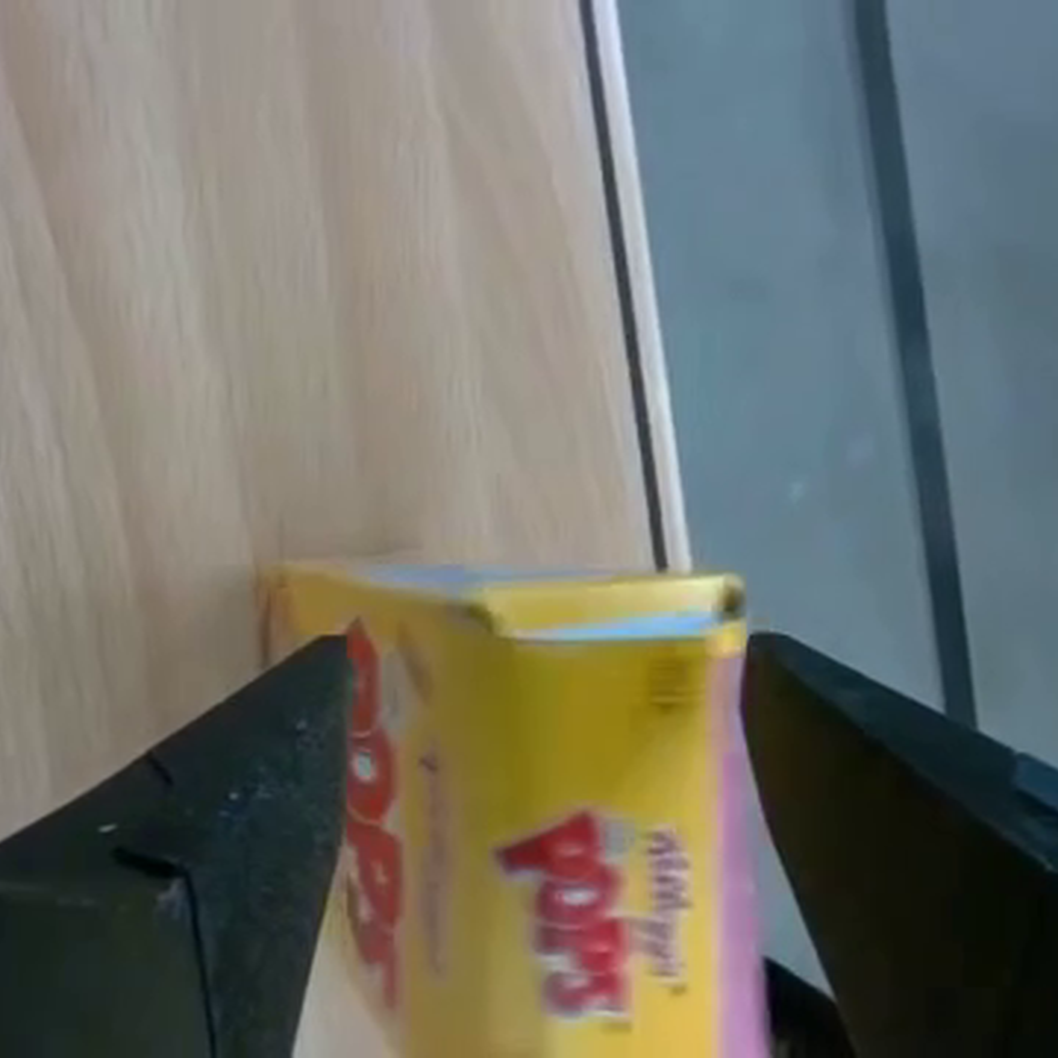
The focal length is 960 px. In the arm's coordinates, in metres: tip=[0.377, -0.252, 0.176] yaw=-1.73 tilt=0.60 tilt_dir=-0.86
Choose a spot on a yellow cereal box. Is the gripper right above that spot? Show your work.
Yellow cereal box: at (542, 891)
Going straight down, the gripper lands at: (576, 684)
Error right in the picture ≈ -0.001 m
Error up in the picture ≈ -0.024 m
Picture right, in the arm's axes = (cos(yaw), sin(yaw)) = (cos(-1.73), sin(-1.73)) = (-0.159, -0.987)
Picture up, in the arm's axes = (-sin(yaw), cos(yaw)) = (0.987, -0.159)
Move = error right · picture right + error up · picture up = -0.001 · (-0.159, -0.987) + (-0.024) · (0.987, -0.159) = (-0.024, 0.005) m
Target = tip + move = (0.377, -0.252) + (-0.024, 0.005) = (0.353, -0.247) m
Length of the move = √((-0.024)² + 0.005²) = 0.025 m
Lined up (within 0.02 m)? 0.025 ≥ 0.02, so no
